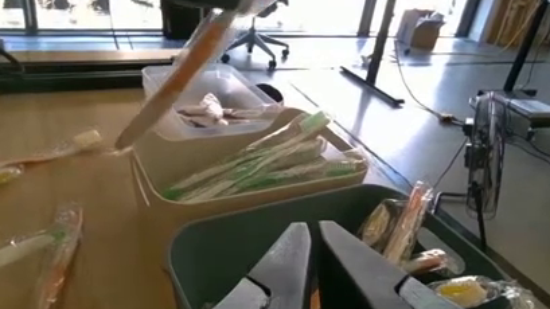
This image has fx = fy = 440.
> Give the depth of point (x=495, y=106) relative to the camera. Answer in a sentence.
Seen from the camera, point (x=495, y=106) lies at a depth of 5.9 feet.
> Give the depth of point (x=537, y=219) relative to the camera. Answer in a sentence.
Measured from the camera, point (x=537, y=219) is 6.6 feet away.
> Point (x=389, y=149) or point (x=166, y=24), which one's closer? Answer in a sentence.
When point (x=166, y=24) and point (x=389, y=149) are compared by distance to the camera, the closer is point (x=389, y=149).
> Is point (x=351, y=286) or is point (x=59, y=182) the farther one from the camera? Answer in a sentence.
Depth comparison of point (x=351, y=286) and point (x=59, y=182): the farther is point (x=59, y=182).
